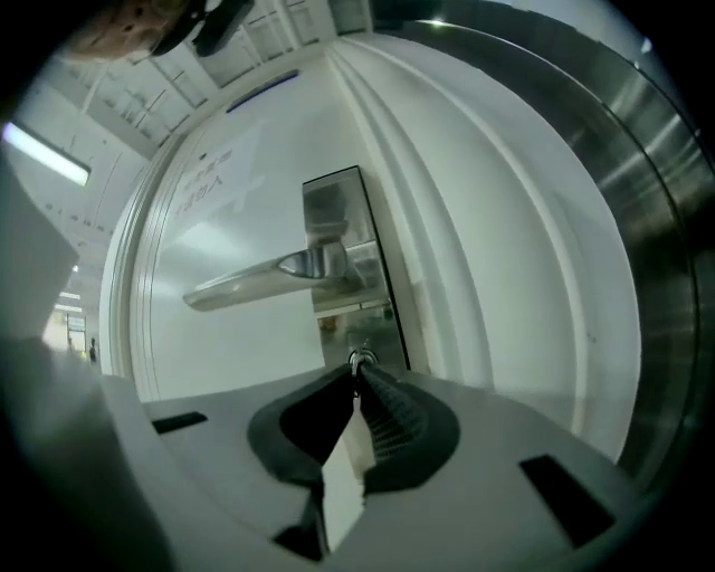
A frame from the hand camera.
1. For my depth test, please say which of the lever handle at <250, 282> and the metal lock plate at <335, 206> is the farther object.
The metal lock plate lies farther out.
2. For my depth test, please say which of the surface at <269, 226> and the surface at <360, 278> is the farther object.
The surface at <269, 226> lies farther out.
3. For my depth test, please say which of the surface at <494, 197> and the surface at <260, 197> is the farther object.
The surface at <260, 197> lies farther out.
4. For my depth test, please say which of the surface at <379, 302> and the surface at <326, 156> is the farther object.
The surface at <326, 156> lies farther out.
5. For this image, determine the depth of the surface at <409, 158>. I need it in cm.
Roughly 12.5cm.
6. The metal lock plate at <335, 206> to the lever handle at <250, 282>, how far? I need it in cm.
About 10.8cm, straight-line.
